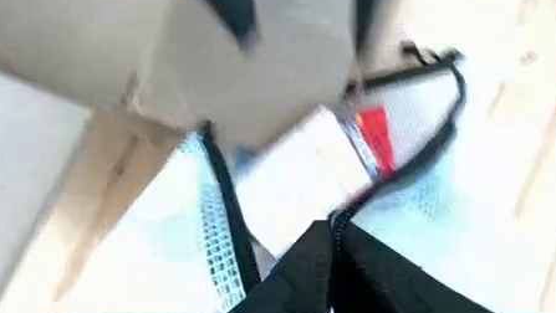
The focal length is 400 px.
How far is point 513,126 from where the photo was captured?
0.331 metres

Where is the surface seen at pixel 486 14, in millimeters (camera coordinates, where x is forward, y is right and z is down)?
(343, 182, -124)

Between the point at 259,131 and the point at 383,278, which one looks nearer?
the point at 383,278

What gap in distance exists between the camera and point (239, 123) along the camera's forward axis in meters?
0.253

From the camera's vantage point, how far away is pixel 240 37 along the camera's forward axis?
214 millimetres

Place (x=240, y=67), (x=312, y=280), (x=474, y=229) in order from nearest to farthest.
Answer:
1. (x=312, y=280)
2. (x=240, y=67)
3. (x=474, y=229)

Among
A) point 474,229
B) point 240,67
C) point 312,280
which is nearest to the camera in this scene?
point 312,280

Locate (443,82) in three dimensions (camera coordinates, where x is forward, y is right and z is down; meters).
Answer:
(0.338, 0.141, -0.063)

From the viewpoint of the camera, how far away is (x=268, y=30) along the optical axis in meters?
0.244

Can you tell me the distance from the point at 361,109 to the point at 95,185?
9.31 inches

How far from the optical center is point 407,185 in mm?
331

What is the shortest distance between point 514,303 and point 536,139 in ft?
0.453

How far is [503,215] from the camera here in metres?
0.323

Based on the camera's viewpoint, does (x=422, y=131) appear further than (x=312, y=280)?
Yes

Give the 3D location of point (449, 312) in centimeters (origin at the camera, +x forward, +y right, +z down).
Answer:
(5.7, 2.5, 2.3)

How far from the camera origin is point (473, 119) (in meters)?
0.334

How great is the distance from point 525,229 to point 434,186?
3.26 inches

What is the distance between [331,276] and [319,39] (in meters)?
0.201

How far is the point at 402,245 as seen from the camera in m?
0.322

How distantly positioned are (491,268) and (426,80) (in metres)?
0.167

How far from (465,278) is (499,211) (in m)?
0.063

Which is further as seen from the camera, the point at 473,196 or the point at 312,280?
the point at 473,196

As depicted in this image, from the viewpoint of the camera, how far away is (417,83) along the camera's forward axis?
339mm
